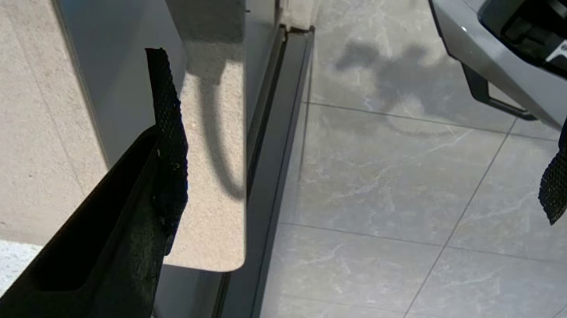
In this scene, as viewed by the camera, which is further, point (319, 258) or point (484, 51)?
point (319, 258)

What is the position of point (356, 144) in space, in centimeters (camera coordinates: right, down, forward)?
(20.0, -4.0, 136.4)

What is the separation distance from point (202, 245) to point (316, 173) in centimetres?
128.5

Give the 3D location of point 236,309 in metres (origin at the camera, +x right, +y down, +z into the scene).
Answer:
(-0.067, 0.215, 0.728)

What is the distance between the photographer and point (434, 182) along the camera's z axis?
1413mm

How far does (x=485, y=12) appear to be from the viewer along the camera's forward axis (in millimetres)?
736

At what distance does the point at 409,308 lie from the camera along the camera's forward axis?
2.005 meters

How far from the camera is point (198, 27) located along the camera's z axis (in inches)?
5.08

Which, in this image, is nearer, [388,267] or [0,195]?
[0,195]

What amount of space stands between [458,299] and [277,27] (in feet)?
4.411

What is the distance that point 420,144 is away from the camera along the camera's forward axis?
131.1 cm

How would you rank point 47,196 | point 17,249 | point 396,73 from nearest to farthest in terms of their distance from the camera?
1. point 47,196
2. point 17,249
3. point 396,73

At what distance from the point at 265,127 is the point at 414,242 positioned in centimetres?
91.9

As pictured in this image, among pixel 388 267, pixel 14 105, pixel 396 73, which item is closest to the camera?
pixel 14 105

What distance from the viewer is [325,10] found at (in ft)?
3.609

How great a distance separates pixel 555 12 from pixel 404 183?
757 mm

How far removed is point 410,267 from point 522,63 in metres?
1.124

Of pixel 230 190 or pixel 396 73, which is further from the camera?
pixel 396 73

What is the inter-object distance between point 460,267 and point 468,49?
1134mm

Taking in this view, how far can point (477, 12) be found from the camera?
739mm

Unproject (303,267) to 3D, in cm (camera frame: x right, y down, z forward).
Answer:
(7.6, 40.9, 189.5)

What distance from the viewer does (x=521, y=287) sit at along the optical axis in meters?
1.746

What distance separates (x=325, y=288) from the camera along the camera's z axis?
2.000 m
